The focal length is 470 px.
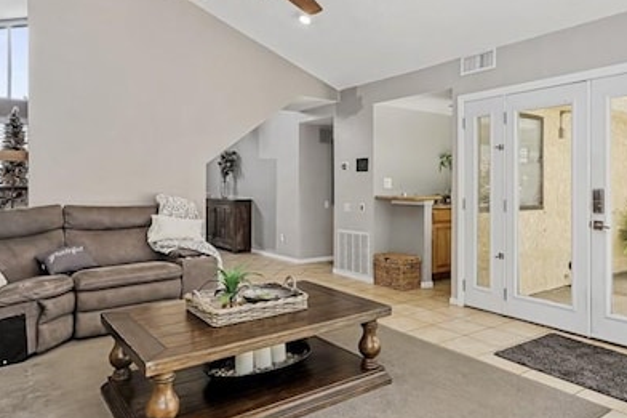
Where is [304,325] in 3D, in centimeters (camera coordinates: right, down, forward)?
(-4, 63, 266)

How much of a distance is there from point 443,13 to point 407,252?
313 cm

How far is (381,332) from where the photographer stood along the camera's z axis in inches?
161

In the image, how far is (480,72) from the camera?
15.2 ft

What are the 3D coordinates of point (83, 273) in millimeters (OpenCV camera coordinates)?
(-1915, 525, 4229)

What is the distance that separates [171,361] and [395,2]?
360 cm

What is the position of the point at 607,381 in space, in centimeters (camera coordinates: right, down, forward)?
(192, 113, 302)

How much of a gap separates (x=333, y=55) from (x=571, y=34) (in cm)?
275

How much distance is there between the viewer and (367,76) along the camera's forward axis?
5957 mm

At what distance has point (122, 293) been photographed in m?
4.32

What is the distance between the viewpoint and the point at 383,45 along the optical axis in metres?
5.11

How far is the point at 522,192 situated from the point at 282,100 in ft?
10.8

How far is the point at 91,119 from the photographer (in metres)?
5.16

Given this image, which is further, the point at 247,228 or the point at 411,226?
the point at 247,228

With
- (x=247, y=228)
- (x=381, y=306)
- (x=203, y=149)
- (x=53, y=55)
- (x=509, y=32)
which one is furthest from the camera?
(x=247, y=228)

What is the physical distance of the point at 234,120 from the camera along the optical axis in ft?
19.6

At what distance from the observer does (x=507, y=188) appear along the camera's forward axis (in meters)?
4.43

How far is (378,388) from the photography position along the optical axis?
2998 millimetres

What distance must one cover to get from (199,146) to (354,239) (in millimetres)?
2377

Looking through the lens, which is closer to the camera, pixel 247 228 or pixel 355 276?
pixel 355 276

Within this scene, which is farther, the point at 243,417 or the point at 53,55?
the point at 53,55

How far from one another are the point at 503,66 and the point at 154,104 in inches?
150

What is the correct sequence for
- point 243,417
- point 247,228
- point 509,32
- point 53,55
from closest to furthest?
point 243,417 < point 509,32 < point 53,55 < point 247,228
